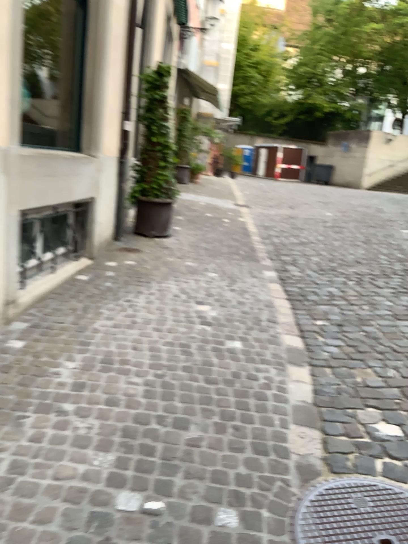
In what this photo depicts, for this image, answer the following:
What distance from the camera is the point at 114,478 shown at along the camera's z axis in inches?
75.0

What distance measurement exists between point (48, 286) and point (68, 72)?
2158 millimetres

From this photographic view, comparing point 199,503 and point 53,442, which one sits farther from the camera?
point 53,442

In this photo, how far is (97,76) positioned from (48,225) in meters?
1.50

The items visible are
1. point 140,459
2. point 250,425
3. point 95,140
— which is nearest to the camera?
point 140,459

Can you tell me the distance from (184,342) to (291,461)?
124 cm

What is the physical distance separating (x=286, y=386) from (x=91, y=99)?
3204 millimetres

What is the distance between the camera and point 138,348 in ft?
9.87

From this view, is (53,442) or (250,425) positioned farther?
(250,425)

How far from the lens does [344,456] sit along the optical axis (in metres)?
2.22

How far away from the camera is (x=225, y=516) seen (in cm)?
179

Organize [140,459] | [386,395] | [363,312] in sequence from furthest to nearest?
[363,312], [386,395], [140,459]

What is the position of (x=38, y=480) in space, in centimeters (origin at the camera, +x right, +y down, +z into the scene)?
(-68, 85, 185)

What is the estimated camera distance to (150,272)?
462 cm

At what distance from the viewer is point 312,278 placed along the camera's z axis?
497 cm

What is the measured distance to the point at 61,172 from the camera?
3645 millimetres

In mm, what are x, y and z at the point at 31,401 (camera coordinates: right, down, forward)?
(-881, 668, 2324)

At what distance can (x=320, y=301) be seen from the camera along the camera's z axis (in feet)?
14.0

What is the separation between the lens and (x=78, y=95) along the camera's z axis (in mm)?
4449

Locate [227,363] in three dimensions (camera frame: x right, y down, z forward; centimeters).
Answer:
(15, 60, 297)

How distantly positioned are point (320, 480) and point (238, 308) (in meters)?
2.00

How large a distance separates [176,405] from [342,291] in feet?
8.79

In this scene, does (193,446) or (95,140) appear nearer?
(193,446)
